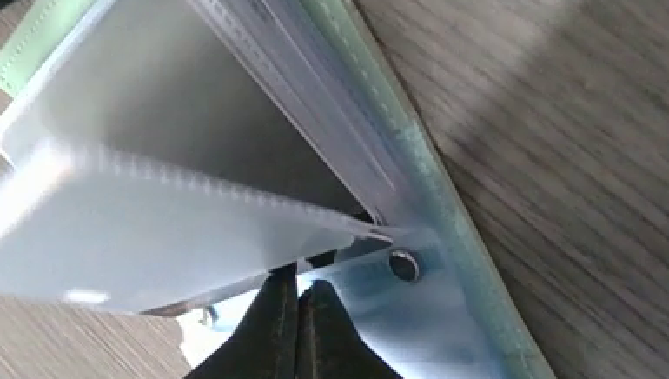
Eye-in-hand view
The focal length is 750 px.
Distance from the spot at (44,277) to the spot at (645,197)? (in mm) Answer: about 92 millimetres
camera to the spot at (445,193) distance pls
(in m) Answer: about 0.121 metres
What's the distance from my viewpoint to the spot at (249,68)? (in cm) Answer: about 11.8 centimetres
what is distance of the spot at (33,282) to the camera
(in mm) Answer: about 121 millimetres
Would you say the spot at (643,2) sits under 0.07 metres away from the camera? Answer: no
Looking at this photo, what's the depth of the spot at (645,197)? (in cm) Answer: about 10.3 centimetres
